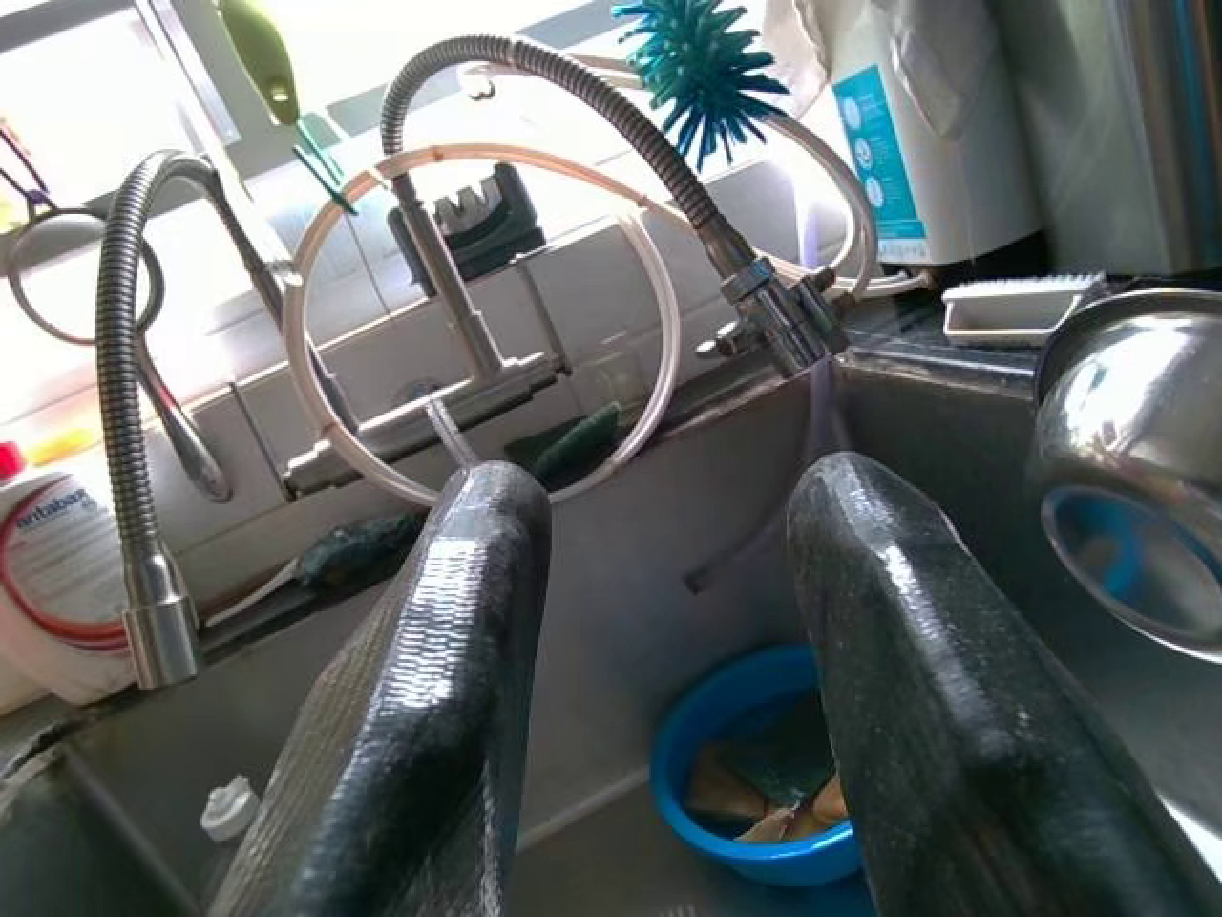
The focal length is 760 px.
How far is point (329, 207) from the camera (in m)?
0.43
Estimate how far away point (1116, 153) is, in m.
0.33
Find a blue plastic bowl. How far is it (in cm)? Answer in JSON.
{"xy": [770, 679], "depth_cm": 50.8}
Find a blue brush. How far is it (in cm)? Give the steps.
Position in the image: (697, 65)
Endpoints: (653, 93), (754, 41)
Span in the image = √((754 − 653)² + (93 − 41)²) = 114 px
Actual span ≈ 4.8 cm
Depth = focal length × actual span / span in the image = 760 × 4.8 / 114 = 32.0 cm
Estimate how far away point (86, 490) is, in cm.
43.8
